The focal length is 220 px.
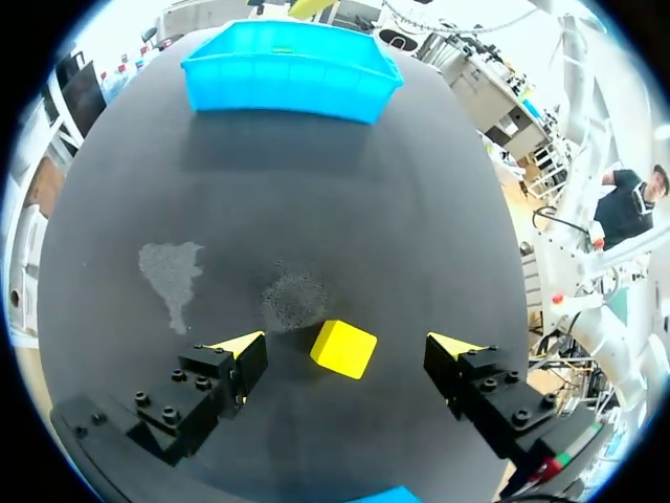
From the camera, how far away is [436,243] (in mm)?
208

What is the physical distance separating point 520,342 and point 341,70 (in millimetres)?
397

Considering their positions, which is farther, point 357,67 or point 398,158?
point 398,158

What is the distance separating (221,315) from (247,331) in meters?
0.022

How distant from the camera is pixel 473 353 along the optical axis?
0.232ft

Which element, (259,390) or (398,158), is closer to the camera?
(259,390)

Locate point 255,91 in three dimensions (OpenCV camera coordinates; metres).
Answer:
(-0.090, -0.166, 0.164)

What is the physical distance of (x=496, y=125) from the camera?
1.437 metres

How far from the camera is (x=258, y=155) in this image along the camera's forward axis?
17.6 centimetres

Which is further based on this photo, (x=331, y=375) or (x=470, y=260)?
(x=470, y=260)

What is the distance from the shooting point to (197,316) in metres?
0.126

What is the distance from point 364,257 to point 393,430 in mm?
155

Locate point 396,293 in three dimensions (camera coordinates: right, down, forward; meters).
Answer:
(0.043, 0.032, 0.179)

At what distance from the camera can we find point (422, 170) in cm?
23.6

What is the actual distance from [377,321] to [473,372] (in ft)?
0.357

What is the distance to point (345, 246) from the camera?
177mm

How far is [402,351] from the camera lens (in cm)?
16.6
